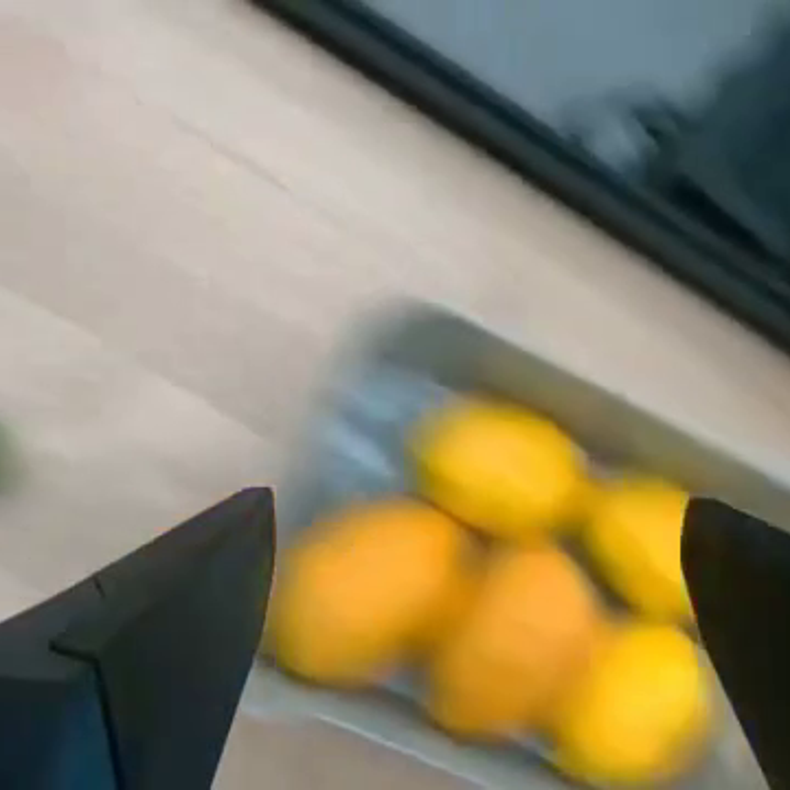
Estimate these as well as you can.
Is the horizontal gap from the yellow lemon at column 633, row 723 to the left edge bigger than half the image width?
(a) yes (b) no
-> (a)
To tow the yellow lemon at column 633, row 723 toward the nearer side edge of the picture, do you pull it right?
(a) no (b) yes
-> (b)
